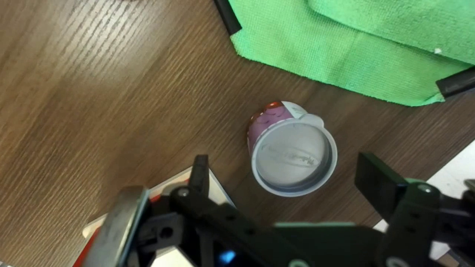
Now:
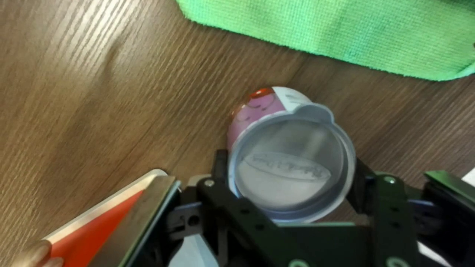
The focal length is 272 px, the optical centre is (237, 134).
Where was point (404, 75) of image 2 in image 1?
[387, 100]
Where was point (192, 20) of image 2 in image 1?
[242, 56]
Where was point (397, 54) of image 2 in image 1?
[383, 86]
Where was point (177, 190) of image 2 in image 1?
on the gripper
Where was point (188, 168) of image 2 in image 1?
[224, 163]
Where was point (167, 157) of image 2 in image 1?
[209, 153]
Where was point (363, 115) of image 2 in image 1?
[357, 128]
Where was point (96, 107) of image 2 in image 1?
[161, 113]
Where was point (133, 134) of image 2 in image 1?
[186, 134]
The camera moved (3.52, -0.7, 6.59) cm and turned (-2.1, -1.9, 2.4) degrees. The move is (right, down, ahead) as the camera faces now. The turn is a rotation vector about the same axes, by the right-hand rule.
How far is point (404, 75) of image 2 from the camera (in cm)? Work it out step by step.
Same point in image 1: (387, 100)
Lens distortion: small
With the camera's turn undone = (387, 100) rotated by (2.1, 1.9, -2.4) degrees = (398, 82)
Parallax in y = 82 - 75 = 7 px, too small to triangulate
Depth by eye ≈ 17.7 cm
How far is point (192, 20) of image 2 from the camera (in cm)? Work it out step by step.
Same point in image 1: (242, 56)
Lens distortion: small
With the camera's turn undone = (242, 56) rotated by (2.1, 1.9, -2.4) degrees = (248, 45)
Parallax in x = 248 - 192 = 56 px
Pixels from centre = 248 - 237 = 11 px
Depth = (focal length × move right - pixels from centre × move ahead) / parallax = (272 × 3.52 - 11 × 6.59) / 56 = (957.44 - 72.49) / 56 = 884.95 / 56 = 15.8 cm
